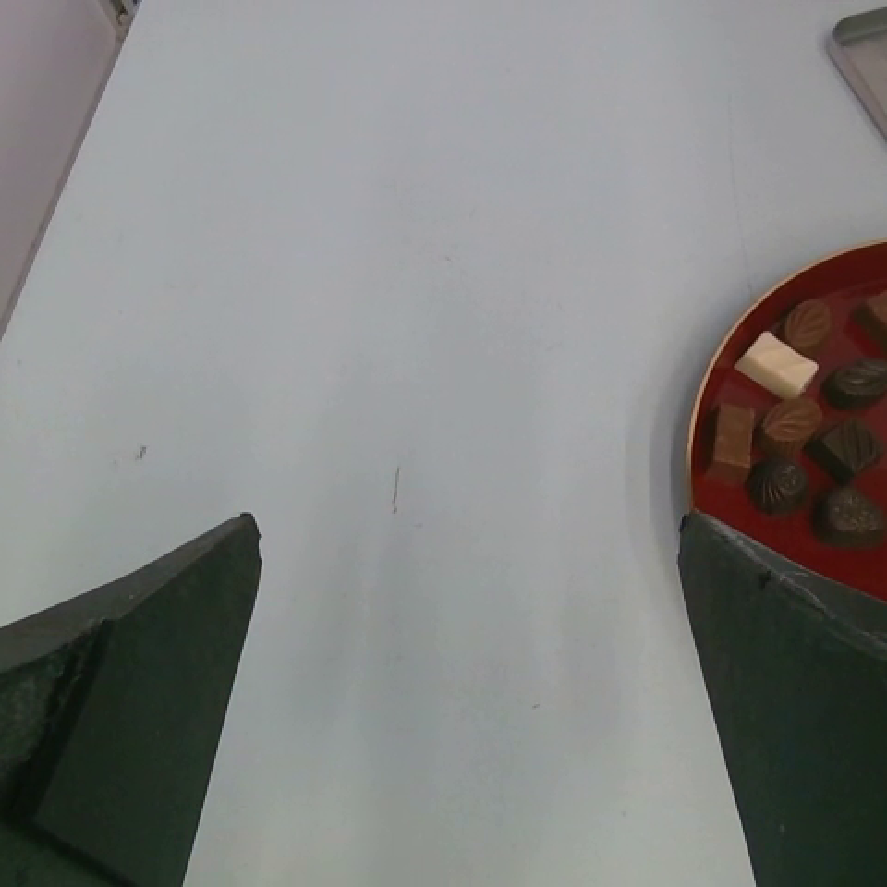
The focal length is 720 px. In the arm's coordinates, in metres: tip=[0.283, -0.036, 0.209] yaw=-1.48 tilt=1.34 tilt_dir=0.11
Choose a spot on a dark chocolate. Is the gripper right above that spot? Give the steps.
Dark chocolate: at (865, 379)
Going straight down, the gripper lands at: (494, 679)
Offset right in the picture ≈ 0.190 m
Offset up in the picture ≈ 0.140 m
Picture right, in the arm's axes = (cos(yaw), sin(yaw)) = (cos(-1.48), sin(-1.48)) = (0.091, -0.996)
Picture up, in the arm's axes = (-sin(yaw), cos(yaw)) = (0.996, 0.091)
Move = offset right * picture right + offset up * picture up = 0.190 * (0.091, -0.996) + 0.140 * (0.996, 0.091) = (0.157, -0.176) m
Target = tip + move = (0.283, -0.036) + (0.157, -0.176) = (0.440, -0.212) m
Length of the move = sqrt(0.157^2 + (-0.176)^2) = 0.236 m
Lined up (within 0.02 m)? 0.236 >= 0.02, so no
